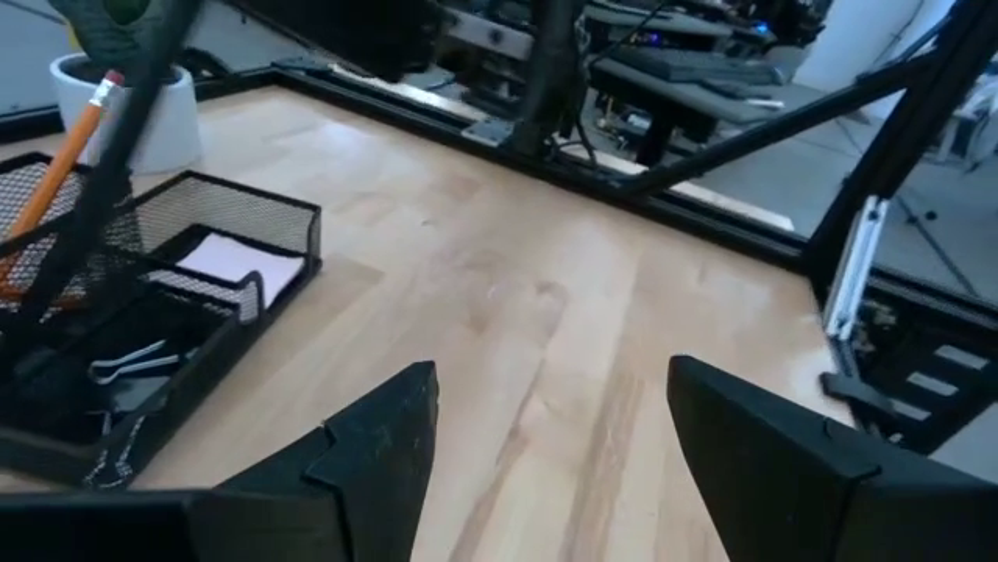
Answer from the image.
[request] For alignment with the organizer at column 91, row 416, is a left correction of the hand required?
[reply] Yes
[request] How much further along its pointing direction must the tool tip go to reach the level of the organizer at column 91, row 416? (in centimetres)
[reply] Approximately 10.3 cm
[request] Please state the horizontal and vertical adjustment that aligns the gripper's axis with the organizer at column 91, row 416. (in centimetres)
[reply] Left: 20.4 cm, down: 8.2 cm
